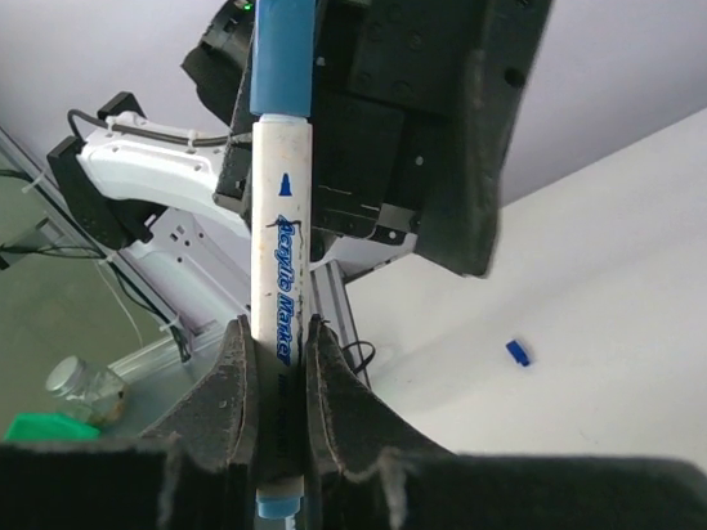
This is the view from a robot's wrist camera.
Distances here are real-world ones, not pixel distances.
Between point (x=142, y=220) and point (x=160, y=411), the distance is 18 inches.
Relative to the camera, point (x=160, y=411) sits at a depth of 34 inches.
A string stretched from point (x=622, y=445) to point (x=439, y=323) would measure 10 inches.
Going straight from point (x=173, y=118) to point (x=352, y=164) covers 25 inches.
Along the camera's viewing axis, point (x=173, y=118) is 30 inches out.
